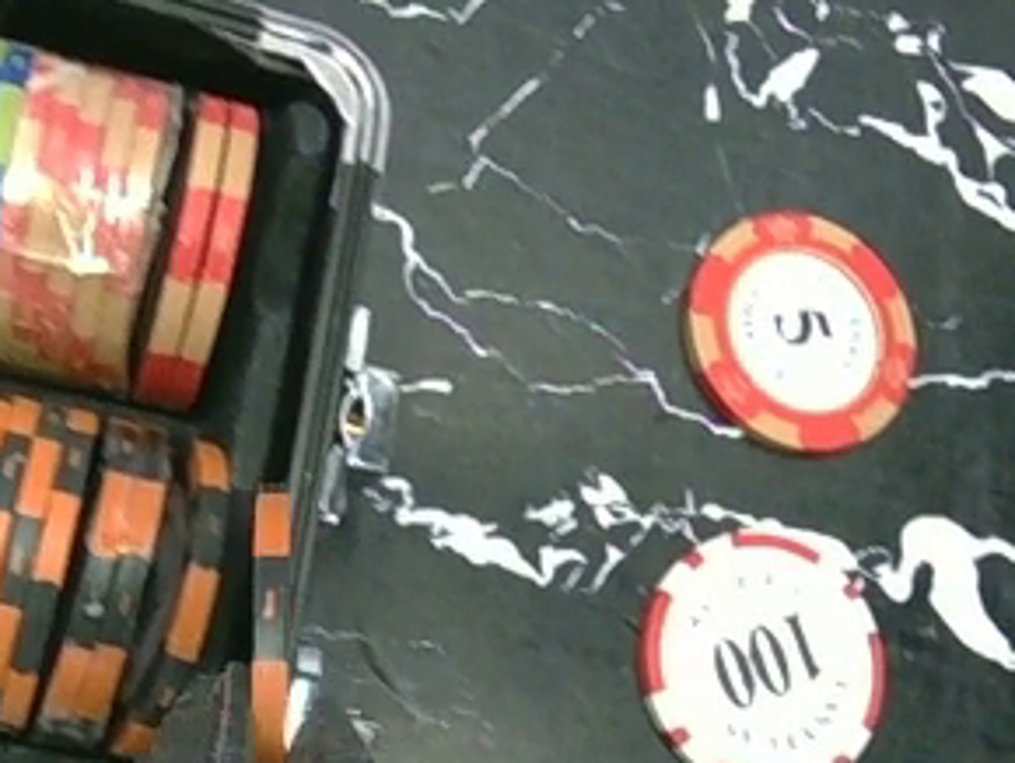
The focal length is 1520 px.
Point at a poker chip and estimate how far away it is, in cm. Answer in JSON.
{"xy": [796, 309], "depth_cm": 24.2}
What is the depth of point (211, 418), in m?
0.183
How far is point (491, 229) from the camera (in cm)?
23.6
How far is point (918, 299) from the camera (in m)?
0.251
